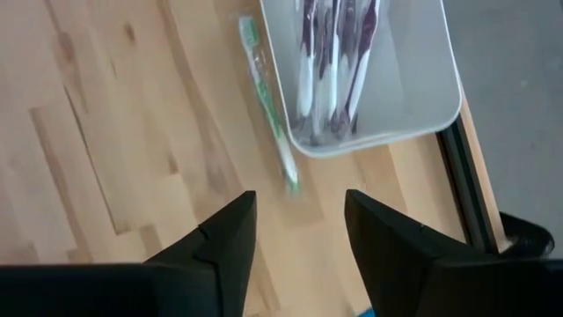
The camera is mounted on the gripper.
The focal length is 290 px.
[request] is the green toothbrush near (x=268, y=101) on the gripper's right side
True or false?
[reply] false
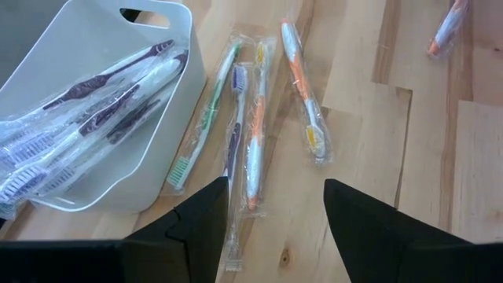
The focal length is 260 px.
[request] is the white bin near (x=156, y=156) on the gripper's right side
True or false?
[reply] false
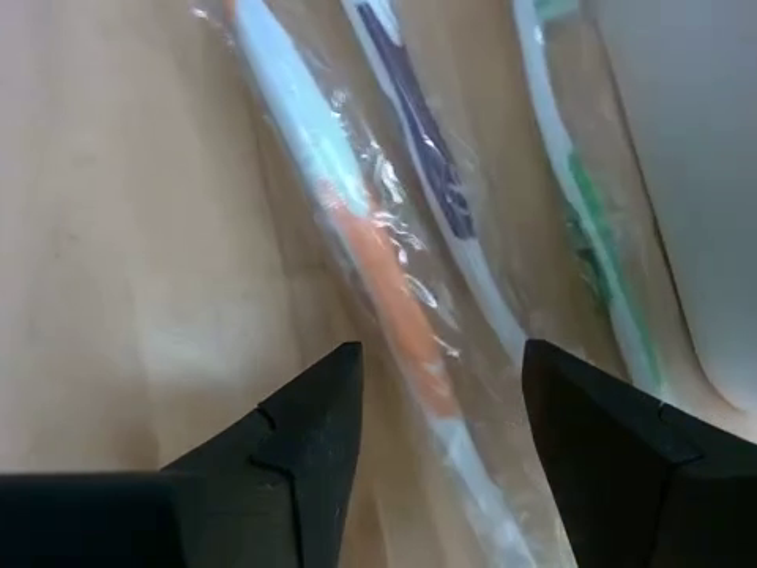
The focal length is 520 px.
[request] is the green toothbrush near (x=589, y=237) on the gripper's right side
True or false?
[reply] true
